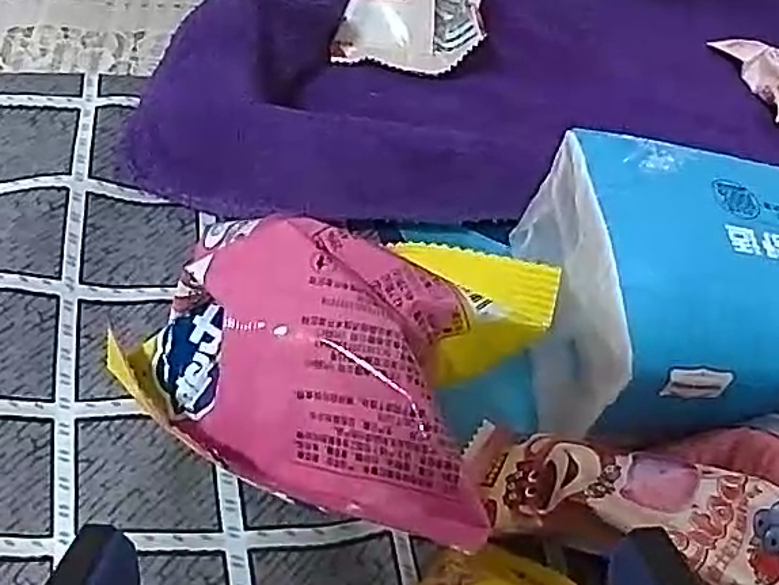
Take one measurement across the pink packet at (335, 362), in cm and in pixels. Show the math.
True size ≈ 6.0 cm
Edge pixels: (292, 500), (374, 242)
Size in the image = √((374 − 292)² + (500 − 242)²) = 271 px
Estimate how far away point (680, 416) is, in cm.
20.3
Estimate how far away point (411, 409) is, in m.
0.16
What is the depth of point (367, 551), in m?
0.20
